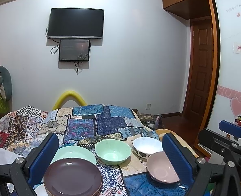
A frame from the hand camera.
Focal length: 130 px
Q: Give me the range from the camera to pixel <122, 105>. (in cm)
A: Around 195.5 centimetres.
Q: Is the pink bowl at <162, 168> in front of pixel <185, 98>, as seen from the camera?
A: Yes.
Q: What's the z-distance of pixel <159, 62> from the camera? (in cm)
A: Around 196.9 centimetres.
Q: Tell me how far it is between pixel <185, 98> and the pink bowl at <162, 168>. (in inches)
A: Around 86.3 inches.
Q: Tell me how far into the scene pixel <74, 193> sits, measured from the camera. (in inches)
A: Around 10.6 inches.
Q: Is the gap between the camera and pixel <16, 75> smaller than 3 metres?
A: Yes.
